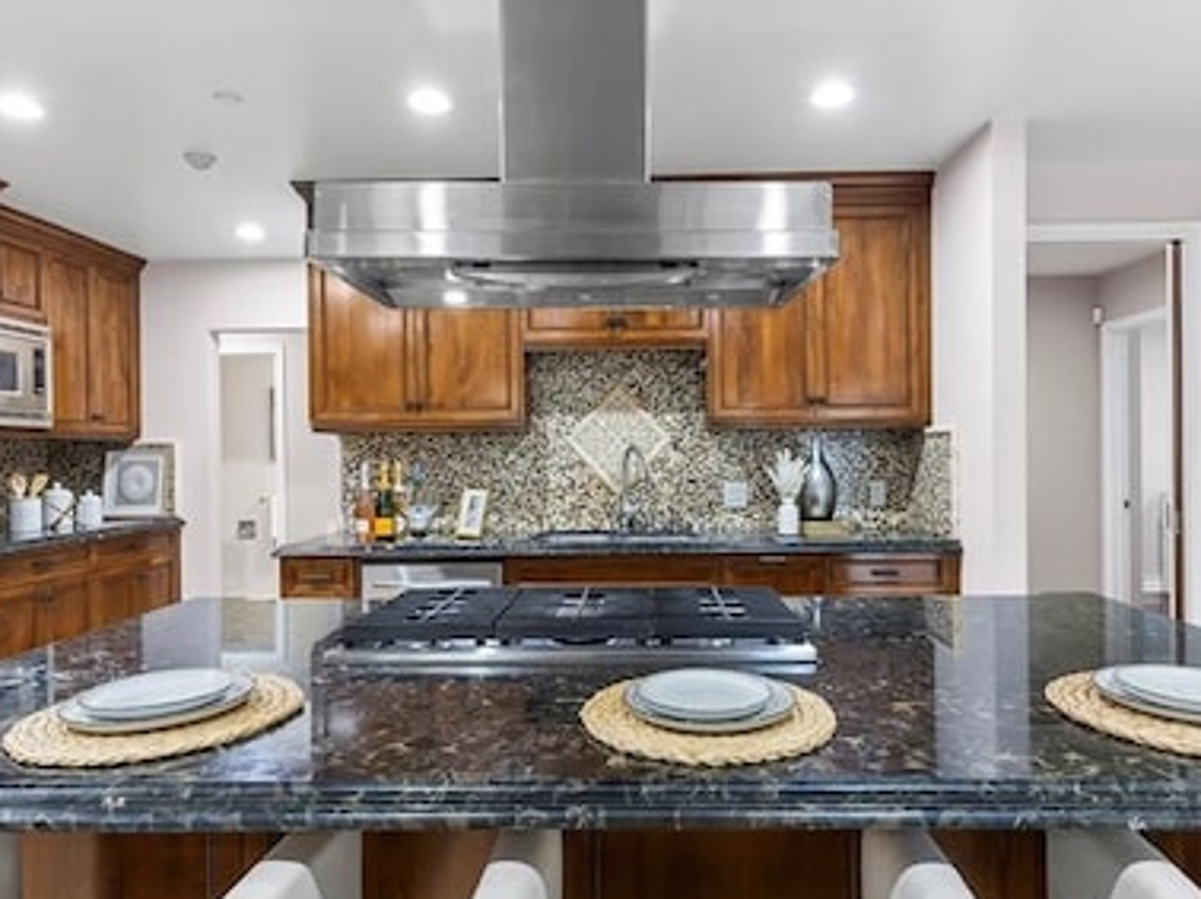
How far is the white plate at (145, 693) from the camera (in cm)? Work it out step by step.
Edges: (64, 704), (247, 688)
Physical span: about 24.1 cm
Span in the image = sqrt((247 - 64)^2 + (704 - 688)^2) = 184 px
Focal length: about 950 px
Depth = focal length * physical span / span in the image = 950 * 24.1 / 184 = 124.4 cm
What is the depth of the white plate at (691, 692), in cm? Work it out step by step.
Edges: (626, 696), (773, 696)
Physical span: about 19.1 cm
Span in the image = 773 - 626 = 147 px
Depth = focal length * physical span / span in the image = 950 * 19.1 / 147 = 123.4 cm
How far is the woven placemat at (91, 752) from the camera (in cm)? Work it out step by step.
Edges: (0, 750), (305, 702)
Physical span: about 37.6 cm
Span in the image = sqrt((305 - 0)^2 + (750 - 702)^2) = 309 px
Depth = focal length * physical span / span in the image = 950 * 37.6 / 309 = 115.6 cm
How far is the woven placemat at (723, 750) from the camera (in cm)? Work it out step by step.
Edges: (579, 719), (836, 732)
Physical span: about 30.7 cm
Span in the image = sqrt((836 - 579)^2 + (732 - 719)^2) = 257 px
Depth = focal length * physical span / span in the image = 950 * 30.7 / 257 = 113.5 cm
